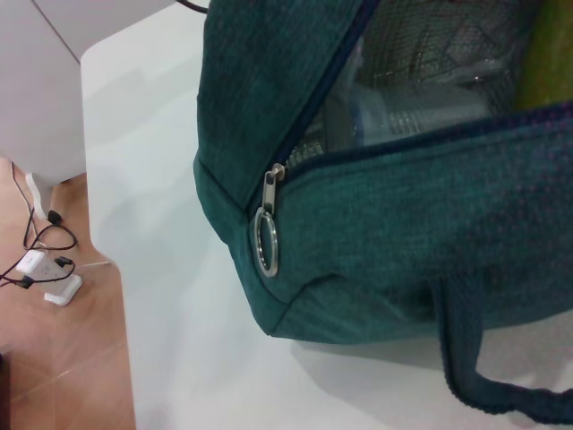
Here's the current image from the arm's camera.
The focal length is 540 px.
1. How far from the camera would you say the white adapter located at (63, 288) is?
59.1 inches
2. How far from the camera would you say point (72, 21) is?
58.4 inches
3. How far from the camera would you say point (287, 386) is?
13.1 inches
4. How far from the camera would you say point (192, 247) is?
17.0 inches
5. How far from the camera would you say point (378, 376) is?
12.5 inches
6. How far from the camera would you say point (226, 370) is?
13.9 inches
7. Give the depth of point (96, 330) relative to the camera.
55.9 inches
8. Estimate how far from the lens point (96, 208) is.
19.8 inches
